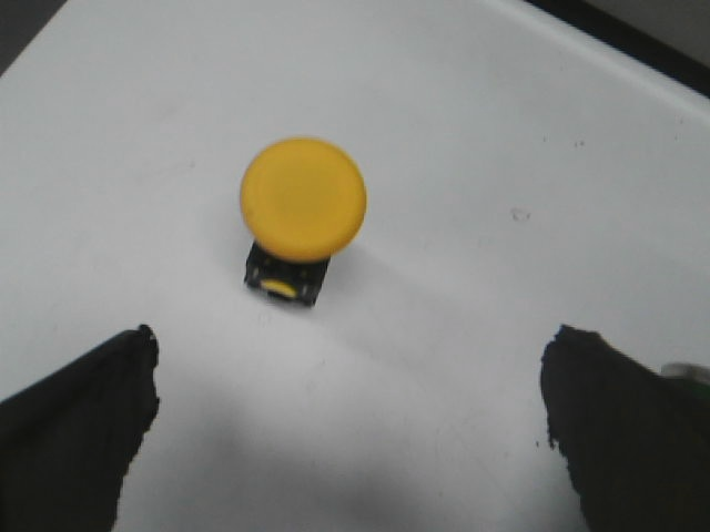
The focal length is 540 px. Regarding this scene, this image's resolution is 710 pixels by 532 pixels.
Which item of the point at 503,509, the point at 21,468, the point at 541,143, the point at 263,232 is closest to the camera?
the point at 21,468

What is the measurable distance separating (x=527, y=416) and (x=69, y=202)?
0.209 metres

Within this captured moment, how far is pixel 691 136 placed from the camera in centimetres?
28.9

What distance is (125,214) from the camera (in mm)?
228

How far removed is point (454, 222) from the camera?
0.824 feet

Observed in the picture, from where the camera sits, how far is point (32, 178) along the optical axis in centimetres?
22.6

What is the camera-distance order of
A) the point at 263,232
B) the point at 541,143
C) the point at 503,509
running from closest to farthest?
the point at 263,232 → the point at 503,509 → the point at 541,143

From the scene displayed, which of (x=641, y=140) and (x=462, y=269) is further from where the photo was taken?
(x=641, y=140)

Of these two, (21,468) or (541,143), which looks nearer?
(21,468)

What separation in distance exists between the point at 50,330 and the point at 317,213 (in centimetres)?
12.3

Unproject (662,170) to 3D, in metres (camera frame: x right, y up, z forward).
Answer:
(0.156, 0.036, 0.280)

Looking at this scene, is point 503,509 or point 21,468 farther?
point 503,509

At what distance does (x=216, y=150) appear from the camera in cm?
24.3

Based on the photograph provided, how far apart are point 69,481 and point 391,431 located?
0.153 meters

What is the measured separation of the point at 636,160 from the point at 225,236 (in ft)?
0.680

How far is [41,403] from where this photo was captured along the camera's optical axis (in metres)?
0.079

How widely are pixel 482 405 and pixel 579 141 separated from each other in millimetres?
143

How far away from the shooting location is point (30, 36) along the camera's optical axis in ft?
0.810

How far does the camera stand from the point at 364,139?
257 millimetres

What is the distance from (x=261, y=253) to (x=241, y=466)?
0.081m

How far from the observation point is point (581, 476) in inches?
3.91

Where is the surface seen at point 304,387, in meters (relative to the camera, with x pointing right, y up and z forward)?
(-0.020, -0.058, 0.217)

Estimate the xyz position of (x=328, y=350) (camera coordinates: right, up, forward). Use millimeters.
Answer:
(-11, -45, 223)
